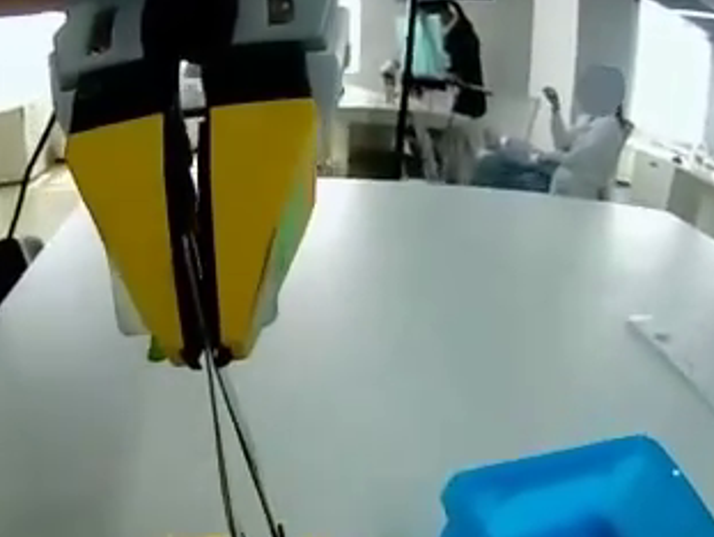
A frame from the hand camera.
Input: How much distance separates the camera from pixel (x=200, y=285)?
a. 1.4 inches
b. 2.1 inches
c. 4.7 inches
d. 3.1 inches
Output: d
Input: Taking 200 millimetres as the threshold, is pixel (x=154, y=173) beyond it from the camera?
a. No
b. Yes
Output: a
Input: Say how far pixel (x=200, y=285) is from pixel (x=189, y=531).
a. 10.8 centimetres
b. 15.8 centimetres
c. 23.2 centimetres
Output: b
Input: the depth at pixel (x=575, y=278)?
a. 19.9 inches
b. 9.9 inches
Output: a
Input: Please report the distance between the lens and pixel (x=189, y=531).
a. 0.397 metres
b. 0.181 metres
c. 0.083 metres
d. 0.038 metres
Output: b
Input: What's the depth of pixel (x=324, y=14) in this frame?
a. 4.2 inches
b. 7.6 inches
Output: a
